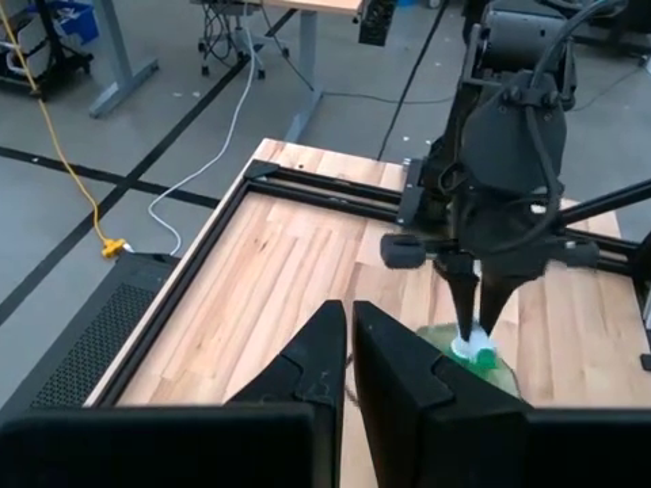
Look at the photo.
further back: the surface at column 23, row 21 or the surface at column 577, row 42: surface at column 577, row 42
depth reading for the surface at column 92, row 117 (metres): 2.59
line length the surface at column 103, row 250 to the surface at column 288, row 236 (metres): 1.39
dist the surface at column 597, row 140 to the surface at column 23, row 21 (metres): 3.45
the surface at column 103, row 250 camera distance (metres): 1.87
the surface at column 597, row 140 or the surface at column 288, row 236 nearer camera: surface at column 288, row 236
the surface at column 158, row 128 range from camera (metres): 2.55
